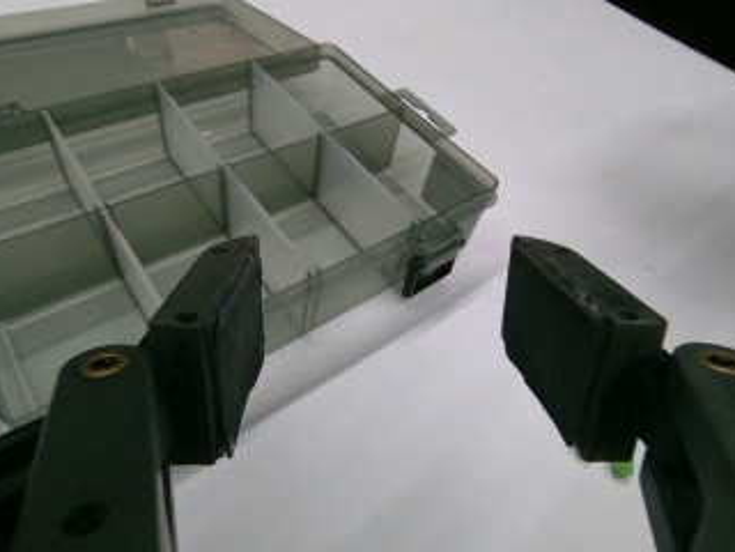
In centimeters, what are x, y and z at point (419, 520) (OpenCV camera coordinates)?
(1.7, 8.2, 16.8)

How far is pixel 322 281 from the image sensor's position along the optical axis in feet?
0.578

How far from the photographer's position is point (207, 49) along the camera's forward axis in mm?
317

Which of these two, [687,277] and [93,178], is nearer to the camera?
[93,178]

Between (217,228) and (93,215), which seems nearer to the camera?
(93,215)

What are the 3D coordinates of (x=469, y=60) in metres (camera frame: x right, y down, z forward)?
(0.075, -0.158, 0.368)

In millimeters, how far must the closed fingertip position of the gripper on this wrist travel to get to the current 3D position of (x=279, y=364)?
101

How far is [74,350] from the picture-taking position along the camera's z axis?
18.1 centimetres

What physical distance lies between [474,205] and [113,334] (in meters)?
0.153

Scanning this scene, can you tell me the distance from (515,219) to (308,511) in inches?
7.11

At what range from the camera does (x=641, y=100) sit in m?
0.378

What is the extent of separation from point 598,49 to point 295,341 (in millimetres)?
378

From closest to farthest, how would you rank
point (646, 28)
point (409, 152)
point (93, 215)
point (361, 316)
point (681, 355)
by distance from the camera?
point (681, 355)
point (93, 215)
point (361, 316)
point (409, 152)
point (646, 28)

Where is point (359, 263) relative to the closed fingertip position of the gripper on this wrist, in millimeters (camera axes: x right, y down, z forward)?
(-5, 0, 75)

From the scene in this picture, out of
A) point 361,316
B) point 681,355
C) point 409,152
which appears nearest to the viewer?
point 681,355

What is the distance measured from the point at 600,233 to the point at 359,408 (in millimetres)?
172

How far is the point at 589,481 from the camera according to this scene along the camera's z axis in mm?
187

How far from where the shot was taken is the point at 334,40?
0.353m

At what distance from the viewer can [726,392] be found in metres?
0.065

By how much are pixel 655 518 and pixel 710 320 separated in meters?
0.224

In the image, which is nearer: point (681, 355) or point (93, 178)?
point (681, 355)

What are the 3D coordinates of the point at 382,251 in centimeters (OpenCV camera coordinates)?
(0.5, -0.9, 18.8)

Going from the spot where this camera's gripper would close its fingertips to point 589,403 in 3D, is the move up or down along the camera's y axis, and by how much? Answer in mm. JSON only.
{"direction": "down", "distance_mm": 24}

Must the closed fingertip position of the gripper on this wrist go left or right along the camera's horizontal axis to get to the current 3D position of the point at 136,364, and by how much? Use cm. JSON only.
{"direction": "left", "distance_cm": 3.5}

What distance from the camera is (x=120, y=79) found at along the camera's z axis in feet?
0.934

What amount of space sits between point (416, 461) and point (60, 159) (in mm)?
192

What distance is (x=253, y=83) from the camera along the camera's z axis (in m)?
0.250
